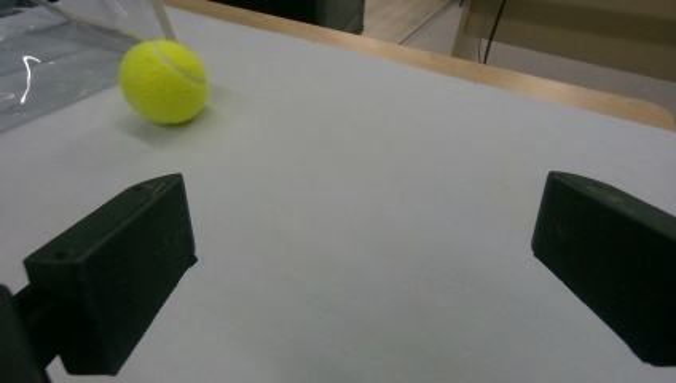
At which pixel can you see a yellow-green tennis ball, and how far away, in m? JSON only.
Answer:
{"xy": [163, 82], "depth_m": 0.263}

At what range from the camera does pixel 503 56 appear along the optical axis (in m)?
1.873

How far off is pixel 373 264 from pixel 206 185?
0.133m

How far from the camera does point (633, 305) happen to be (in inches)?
2.62

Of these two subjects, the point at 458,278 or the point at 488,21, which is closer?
the point at 458,278

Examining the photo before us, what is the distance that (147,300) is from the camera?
0.069 m

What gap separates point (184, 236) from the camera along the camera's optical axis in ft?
0.273

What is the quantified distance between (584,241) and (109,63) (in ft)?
1.517

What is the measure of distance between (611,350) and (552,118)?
0.703 feet

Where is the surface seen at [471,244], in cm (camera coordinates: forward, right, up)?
(21.5, 8.3, -3.3)

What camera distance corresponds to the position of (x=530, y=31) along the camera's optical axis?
48.61 inches

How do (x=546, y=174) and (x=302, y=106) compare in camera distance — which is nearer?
(x=546, y=174)

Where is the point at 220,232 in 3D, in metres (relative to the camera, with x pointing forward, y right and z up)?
(0.220, -0.074, -0.026)

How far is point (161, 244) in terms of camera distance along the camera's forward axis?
0.243 feet

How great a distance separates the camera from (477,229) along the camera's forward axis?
224mm

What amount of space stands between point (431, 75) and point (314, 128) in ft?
0.517

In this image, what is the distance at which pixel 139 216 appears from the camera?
0.222 feet

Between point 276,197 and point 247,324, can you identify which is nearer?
point 247,324
